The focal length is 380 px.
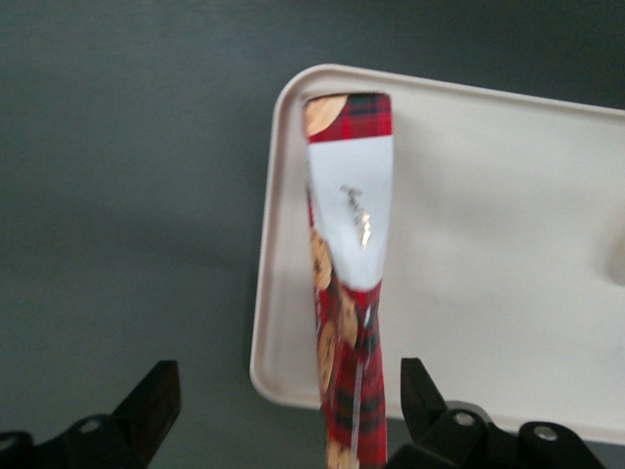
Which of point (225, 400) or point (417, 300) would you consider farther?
point (225, 400)

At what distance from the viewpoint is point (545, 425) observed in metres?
0.097

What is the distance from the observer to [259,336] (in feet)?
1.011

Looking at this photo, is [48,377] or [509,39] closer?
[509,39]

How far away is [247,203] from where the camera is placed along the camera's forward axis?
0.918ft

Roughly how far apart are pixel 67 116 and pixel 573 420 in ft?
1.560

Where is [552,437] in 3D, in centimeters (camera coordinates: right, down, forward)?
(5.8, 4.8, 9.2)

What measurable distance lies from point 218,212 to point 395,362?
0.190 meters

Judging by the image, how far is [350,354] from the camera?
0.732 feet

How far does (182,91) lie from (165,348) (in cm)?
20.9

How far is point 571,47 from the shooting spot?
0.240m

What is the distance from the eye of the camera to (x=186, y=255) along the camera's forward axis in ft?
0.969

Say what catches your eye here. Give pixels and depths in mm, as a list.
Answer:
- box [350,264]: 198 mm
- dark table [117,195]: 280 mm

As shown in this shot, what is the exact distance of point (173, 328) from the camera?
1.039 feet

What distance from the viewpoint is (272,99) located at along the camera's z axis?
25.6cm

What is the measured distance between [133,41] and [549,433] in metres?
0.293

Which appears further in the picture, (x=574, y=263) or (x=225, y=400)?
(x=225, y=400)

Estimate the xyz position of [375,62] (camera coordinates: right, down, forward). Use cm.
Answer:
(3.9, -11.6, 24.6)
